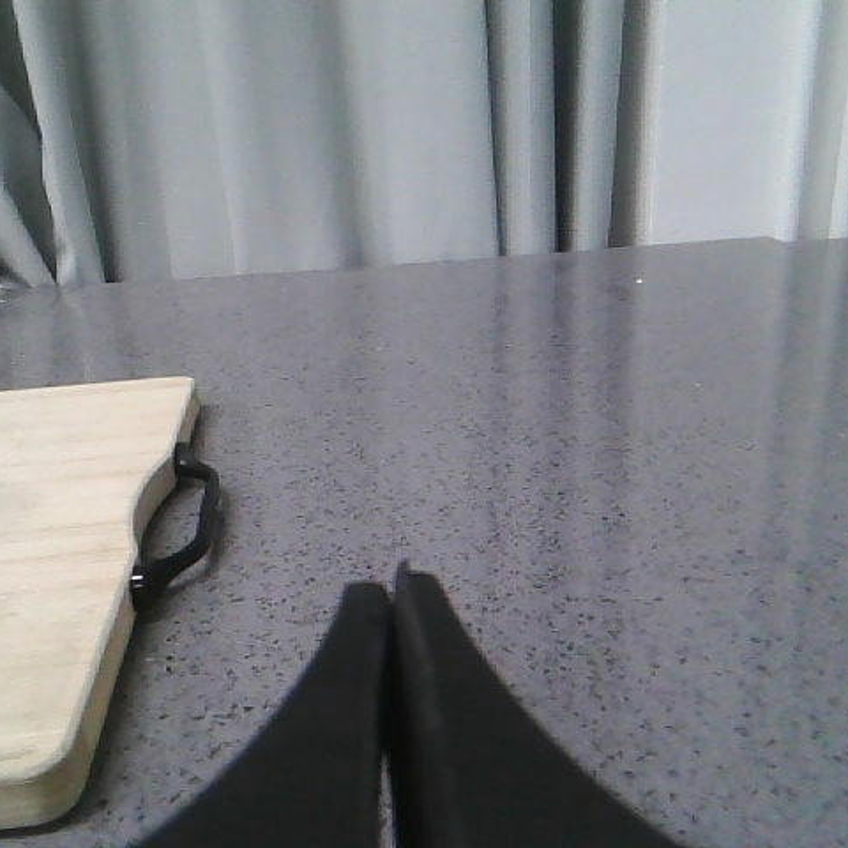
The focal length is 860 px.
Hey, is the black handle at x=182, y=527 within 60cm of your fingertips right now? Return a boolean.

true

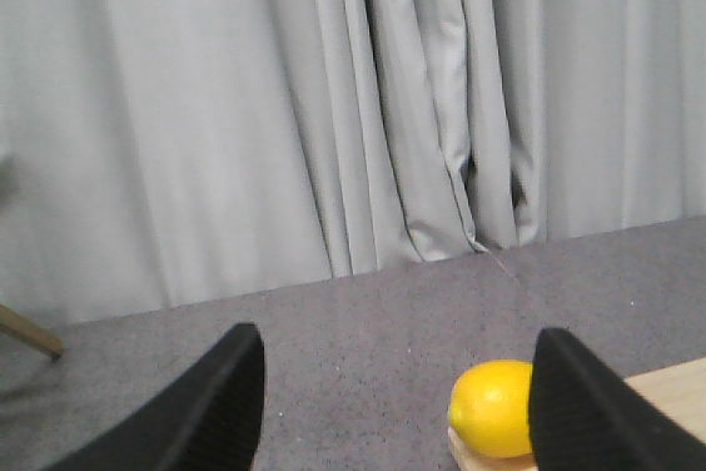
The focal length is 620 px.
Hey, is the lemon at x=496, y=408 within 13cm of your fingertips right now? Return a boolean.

false

